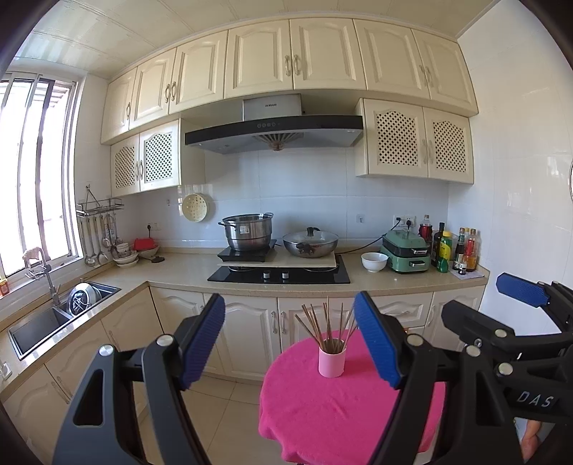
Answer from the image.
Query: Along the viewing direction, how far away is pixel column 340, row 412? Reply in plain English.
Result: The estimated depth of pixel column 340, row 412 from the camera is 425 mm.
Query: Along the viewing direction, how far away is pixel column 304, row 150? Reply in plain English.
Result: The estimated depth of pixel column 304, row 150 from the camera is 1351 mm.
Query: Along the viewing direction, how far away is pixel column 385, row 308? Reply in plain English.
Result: The estimated depth of pixel column 385, row 308 from the camera is 949 mm.
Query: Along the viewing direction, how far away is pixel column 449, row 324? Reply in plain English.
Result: The estimated depth of pixel column 449, row 324 from the camera is 95 mm.
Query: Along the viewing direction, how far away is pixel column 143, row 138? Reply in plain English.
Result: The estimated depth of pixel column 143, row 138 from the camera is 1149 mm.
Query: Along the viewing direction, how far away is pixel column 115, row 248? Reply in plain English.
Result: The estimated depth of pixel column 115, row 248 from the camera is 1283 mm.
